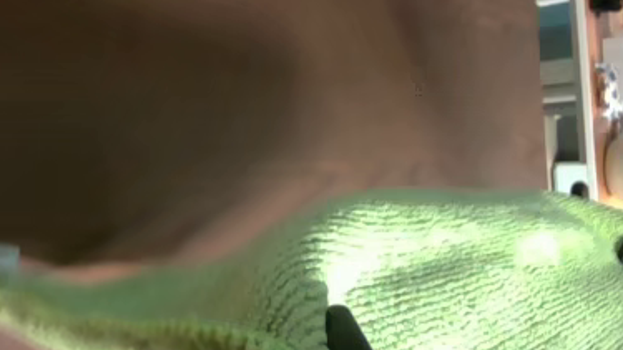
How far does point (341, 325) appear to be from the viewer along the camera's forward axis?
0.084 m

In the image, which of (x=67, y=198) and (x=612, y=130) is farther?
(x=612, y=130)

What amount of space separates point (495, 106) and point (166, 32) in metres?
0.579

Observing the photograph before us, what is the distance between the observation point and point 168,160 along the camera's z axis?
0.369 meters

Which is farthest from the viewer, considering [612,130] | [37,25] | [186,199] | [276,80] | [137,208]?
[612,130]

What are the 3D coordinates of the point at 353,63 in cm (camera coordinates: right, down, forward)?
(4.1, -11.1, 53.2)

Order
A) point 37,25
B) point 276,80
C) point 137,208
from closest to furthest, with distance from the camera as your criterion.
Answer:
point 37,25
point 137,208
point 276,80

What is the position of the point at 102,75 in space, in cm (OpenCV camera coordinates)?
(-13.0, -6.2, 33.0)

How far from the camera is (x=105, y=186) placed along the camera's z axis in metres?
0.334

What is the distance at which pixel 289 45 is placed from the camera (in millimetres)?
461

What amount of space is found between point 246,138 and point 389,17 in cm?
25.4

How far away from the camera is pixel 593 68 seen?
3.917 feet

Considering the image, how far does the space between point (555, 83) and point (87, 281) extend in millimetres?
1180

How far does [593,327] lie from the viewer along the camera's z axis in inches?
9.85

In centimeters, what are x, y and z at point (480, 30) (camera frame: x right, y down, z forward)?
(24.3, -20.8, 76.5)

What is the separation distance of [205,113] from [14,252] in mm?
157

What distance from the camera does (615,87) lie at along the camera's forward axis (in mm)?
1211

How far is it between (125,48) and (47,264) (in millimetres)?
140

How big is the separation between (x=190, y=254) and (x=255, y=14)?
0.643 feet

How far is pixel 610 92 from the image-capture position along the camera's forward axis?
1.197 metres

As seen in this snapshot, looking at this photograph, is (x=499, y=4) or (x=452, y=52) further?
(x=499, y=4)

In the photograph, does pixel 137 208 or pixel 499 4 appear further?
pixel 499 4

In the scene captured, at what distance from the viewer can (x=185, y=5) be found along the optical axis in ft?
1.235
